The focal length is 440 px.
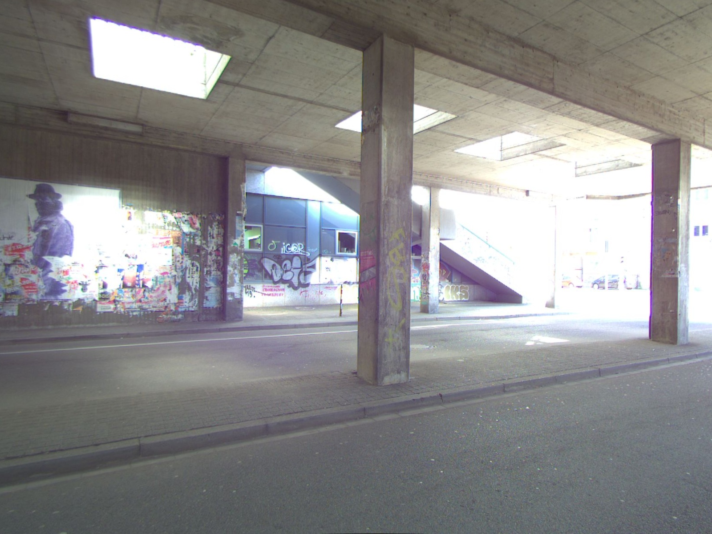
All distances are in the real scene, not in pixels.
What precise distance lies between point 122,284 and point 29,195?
2730 millimetres

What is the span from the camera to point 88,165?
36.3ft

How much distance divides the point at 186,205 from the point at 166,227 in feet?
2.49

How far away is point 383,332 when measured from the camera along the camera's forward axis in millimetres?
5248

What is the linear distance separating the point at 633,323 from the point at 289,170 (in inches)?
502

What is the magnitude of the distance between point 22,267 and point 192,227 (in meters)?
3.79

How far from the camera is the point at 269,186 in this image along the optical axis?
16703 millimetres

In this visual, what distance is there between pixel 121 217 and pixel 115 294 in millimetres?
1859

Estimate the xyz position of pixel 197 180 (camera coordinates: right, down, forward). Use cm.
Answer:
(-431, -226, 1223)

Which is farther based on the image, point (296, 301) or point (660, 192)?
point (296, 301)

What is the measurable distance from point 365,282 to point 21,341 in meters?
8.16

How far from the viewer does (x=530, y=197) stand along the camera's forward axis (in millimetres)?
18438

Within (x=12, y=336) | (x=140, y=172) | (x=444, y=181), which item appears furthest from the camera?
(x=444, y=181)

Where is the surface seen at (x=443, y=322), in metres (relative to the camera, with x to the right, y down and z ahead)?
(2.56, 1.57, 12.66)

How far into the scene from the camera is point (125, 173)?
1142 cm

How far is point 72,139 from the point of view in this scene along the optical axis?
35.7ft

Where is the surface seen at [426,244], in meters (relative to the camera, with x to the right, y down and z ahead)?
(2.58, -0.78, 15.84)

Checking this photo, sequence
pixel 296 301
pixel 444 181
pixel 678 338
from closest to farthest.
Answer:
pixel 678 338 → pixel 444 181 → pixel 296 301

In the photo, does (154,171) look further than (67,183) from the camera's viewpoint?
Yes

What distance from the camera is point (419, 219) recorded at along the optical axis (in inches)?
640

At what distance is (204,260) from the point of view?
40.4 feet

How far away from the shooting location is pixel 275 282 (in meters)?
16.9

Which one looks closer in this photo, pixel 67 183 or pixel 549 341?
pixel 549 341
